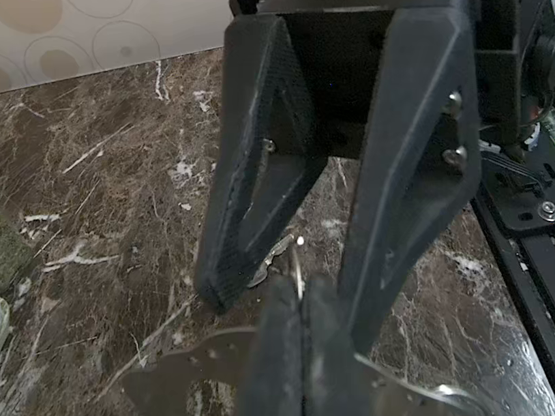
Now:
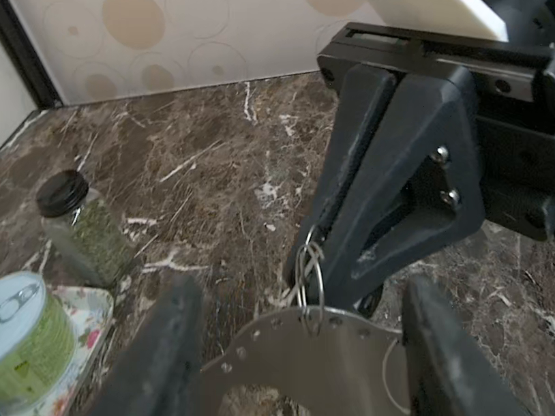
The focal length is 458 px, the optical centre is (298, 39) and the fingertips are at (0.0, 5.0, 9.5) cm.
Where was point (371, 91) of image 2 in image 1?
[261, 44]
